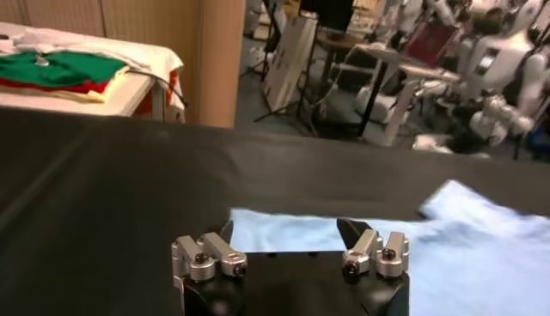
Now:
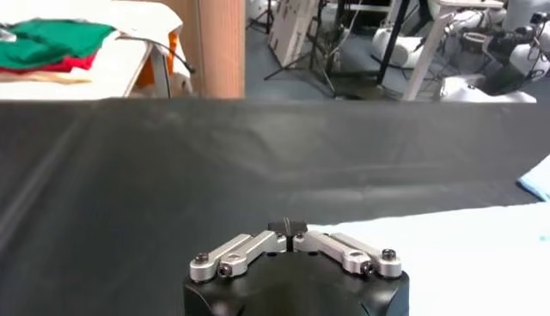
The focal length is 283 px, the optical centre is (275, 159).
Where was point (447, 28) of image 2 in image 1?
[417, 93]
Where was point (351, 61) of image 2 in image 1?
[337, 113]
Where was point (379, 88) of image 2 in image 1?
[359, 139]
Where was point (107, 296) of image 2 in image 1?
[98, 246]
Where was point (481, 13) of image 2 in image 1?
[446, 83]
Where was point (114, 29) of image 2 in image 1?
[126, 64]
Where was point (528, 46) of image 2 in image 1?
[480, 114]
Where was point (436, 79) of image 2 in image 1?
[412, 136]
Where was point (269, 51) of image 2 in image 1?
[262, 96]
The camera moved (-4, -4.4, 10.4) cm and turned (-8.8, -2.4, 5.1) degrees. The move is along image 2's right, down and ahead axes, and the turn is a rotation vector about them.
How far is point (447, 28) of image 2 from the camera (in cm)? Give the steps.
Match in image 1: (417, 93)
Lens distortion: small
Without the rotation = (417, 93) rotated by (8.8, 2.4, -5.1) degrees = (431, 29)
Shift in x = 431 − 447 = -16 px
Pixels from centre = 431 − 275 = 156 px
Depth = (focal length × move right − pixels from centre × move ahead) ÷ shift = (283 × (-4) − 156 × 10.4) ÷ (-16) = (-1132 − 1622.4) ÷ (-16) = -2754.4 ÷ (-16) = 172.2 cm
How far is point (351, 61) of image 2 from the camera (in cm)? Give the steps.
Match in image 1: (337, 113)
Lens distortion: small
Without the rotation = (337, 113) rotated by (8.8, 2.4, -5.1) degrees = (346, 60)
Shift in x = 346 − 351 = -5 px, too small to triangulate
Depth ≈ 276.8 cm
